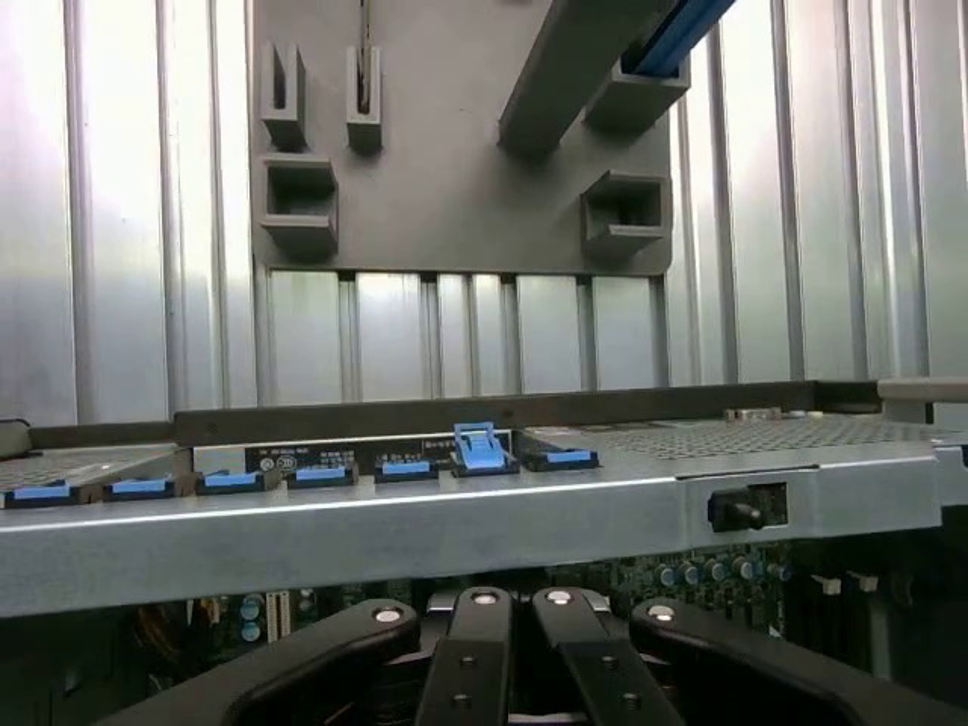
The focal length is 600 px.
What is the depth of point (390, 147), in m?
0.289
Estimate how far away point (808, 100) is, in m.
0.330
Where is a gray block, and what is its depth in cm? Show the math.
Pixel: (283, 76)
Edges: (260, 97), (304, 96)
Apparent span = sqrt((304 - 260)^2 + (97 - 96)^2) = 44 px
True span ≈ 1.9 cm
Distance from the camera = focal length * true span / apparent span = 600 * 1.9 / 44 = 25.9 cm
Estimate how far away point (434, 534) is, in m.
0.123
